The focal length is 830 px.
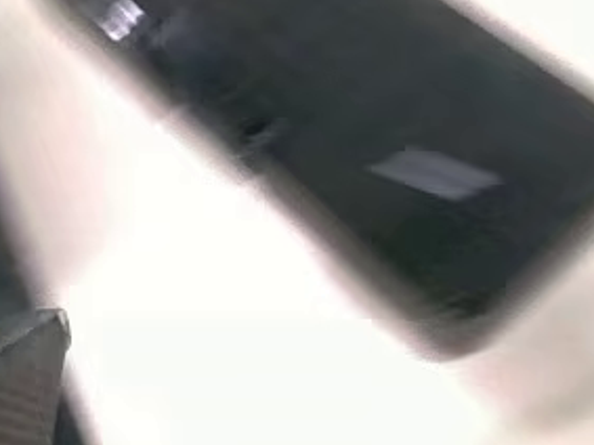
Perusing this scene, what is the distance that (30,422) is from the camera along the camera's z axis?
0.08 m

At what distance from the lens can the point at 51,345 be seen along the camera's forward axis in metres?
0.09

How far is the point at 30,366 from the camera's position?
8.3cm

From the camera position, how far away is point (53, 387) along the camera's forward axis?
9.1cm

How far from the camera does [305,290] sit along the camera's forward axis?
0.20 meters
